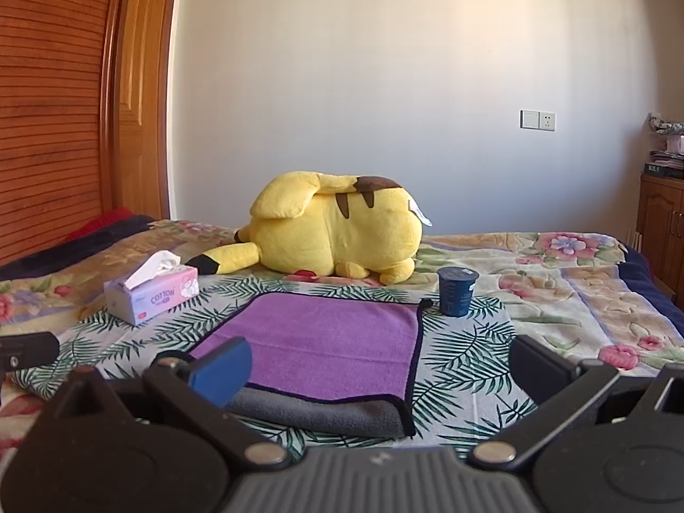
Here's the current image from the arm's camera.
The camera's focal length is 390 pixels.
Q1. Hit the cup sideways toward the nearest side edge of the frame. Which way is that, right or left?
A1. right

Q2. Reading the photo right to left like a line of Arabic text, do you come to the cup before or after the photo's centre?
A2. before

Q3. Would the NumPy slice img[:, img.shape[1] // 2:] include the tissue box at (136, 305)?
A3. no

